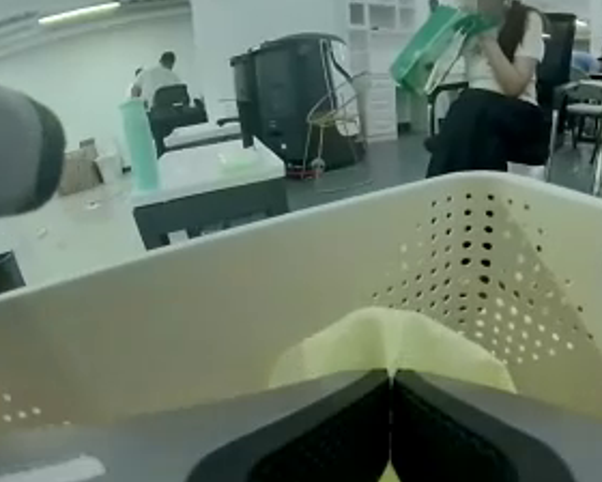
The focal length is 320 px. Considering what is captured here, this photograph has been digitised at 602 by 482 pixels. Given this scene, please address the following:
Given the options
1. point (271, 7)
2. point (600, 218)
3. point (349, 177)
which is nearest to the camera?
point (600, 218)

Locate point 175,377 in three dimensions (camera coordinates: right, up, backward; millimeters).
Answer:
(-64, -67, -161)

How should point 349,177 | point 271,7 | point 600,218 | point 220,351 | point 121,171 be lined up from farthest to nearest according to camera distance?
point 121,171
point 271,7
point 349,177
point 220,351
point 600,218

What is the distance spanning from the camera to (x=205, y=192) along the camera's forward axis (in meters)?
0.82

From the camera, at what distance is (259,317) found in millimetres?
160

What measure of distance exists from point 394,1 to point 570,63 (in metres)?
3.02

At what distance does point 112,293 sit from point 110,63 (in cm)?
594.3

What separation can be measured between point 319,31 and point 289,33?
1.090 ft

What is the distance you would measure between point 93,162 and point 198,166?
5403 mm

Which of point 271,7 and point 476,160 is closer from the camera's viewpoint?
point 476,160

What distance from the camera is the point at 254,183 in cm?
84.8

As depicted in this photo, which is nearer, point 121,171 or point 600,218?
point 600,218

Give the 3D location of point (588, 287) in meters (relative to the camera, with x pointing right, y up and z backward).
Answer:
(0.134, -0.026, -0.116)

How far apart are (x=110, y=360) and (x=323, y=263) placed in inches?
4.49

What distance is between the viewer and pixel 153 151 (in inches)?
31.47

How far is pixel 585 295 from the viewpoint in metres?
0.12

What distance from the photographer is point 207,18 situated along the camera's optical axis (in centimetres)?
256.5

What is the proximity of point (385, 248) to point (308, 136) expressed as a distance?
2262 mm

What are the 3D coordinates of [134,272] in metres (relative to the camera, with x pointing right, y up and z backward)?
(-0.072, -0.014, -0.141)

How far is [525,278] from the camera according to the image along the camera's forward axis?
0.15 m

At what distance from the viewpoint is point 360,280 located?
0.17 metres

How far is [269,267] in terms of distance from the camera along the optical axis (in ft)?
0.50

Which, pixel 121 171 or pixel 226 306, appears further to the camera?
pixel 121 171
